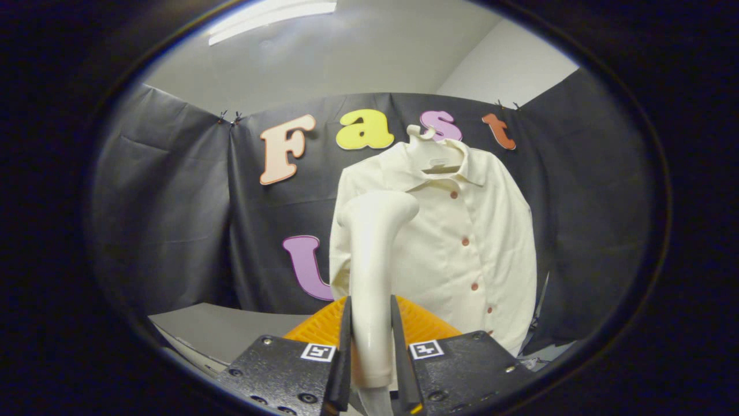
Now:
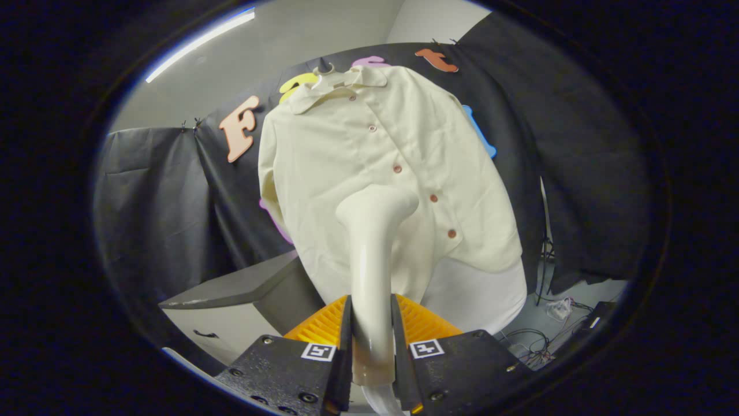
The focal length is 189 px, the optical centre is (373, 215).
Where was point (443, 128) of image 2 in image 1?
[514, 246]
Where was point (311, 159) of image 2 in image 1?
[400, 259]
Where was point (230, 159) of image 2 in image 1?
[262, 181]
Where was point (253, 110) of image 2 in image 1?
[305, 132]
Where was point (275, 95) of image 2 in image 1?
[333, 124]
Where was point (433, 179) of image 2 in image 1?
[493, 296]
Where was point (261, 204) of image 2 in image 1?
[285, 244]
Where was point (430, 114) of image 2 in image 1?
[509, 230]
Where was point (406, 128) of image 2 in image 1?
[490, 244]
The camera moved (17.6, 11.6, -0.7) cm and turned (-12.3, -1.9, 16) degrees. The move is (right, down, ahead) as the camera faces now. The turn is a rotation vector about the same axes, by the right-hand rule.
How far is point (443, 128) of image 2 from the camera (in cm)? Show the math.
Same point in image 1: (514, 246)
Lens distortion: too large to triangulate
Depth by eye ~ 31.4 cm
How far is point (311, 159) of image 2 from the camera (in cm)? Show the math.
Same point in image 1: (400, 259)
Lens distortion: too large to triangulate
Depth by eye ~ 30.9 cm
